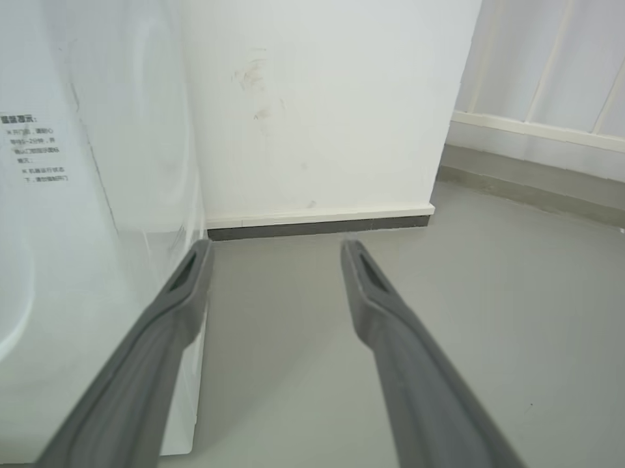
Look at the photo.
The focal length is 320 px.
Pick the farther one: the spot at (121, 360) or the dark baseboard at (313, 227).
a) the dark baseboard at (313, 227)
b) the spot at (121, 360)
a
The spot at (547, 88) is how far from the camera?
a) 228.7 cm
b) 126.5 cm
b
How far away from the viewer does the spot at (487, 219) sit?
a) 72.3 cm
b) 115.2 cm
b
